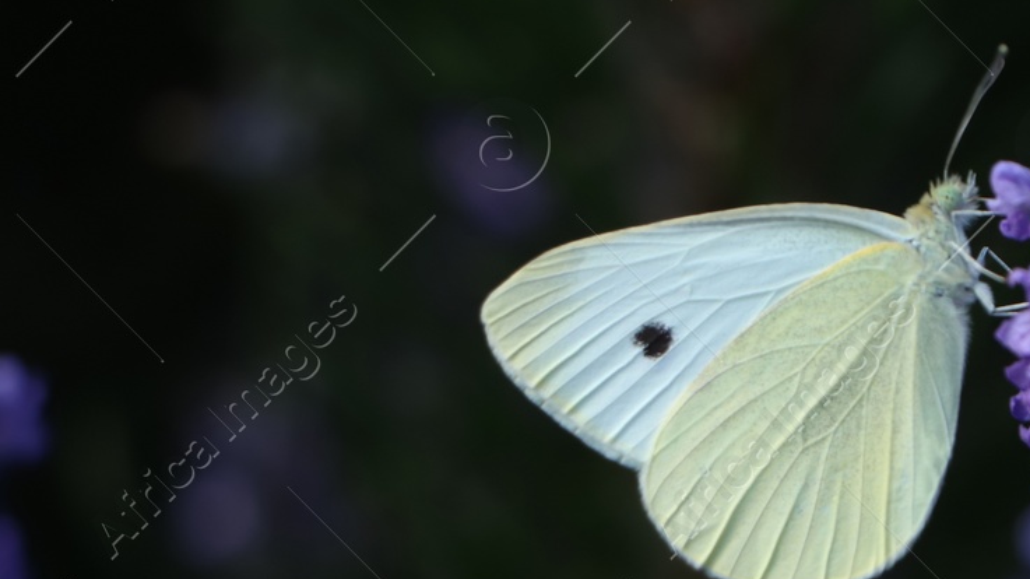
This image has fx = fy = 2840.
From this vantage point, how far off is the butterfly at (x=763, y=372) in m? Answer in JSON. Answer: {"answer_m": 0.193}
